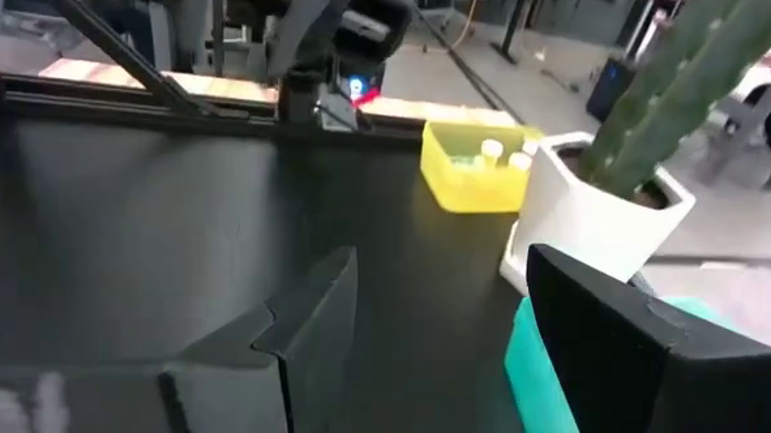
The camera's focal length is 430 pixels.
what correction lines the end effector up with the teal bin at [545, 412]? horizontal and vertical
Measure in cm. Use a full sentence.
To point right at the teal bin, I need to shift 8.0 cm to the right and 18.0 cm down.
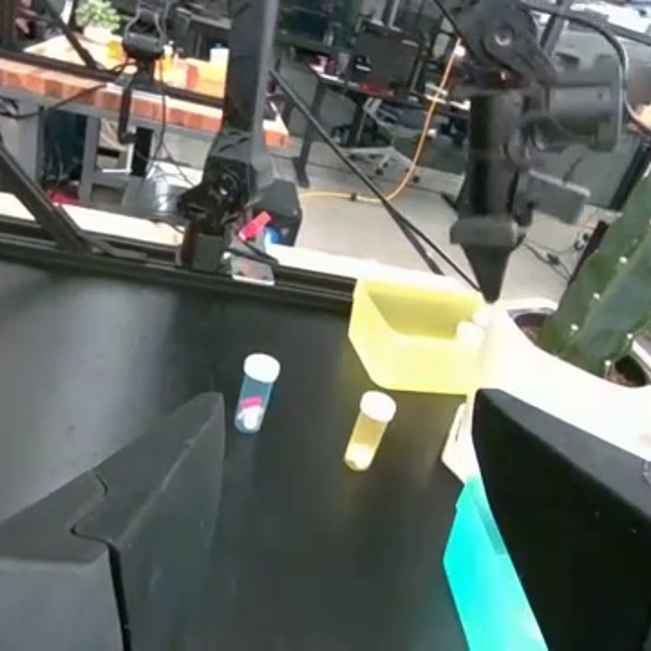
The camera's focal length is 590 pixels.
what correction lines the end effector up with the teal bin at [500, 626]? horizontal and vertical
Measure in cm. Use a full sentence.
To point right at the teal bin, I need to shift 9.6 cm to the right and 21.3 cm down.
